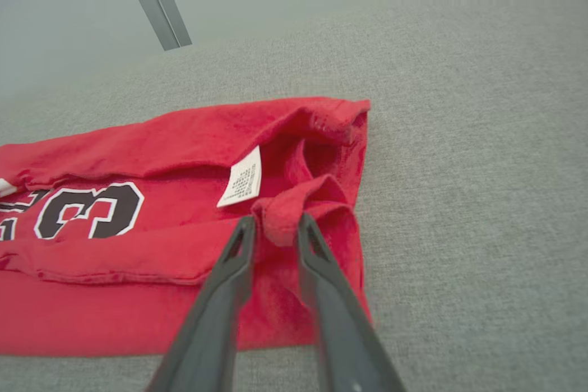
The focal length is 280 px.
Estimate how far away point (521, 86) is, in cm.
18.1
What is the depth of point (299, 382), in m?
0.116
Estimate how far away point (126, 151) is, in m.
0.192
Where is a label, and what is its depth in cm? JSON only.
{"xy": [241, 178], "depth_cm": 14.6}
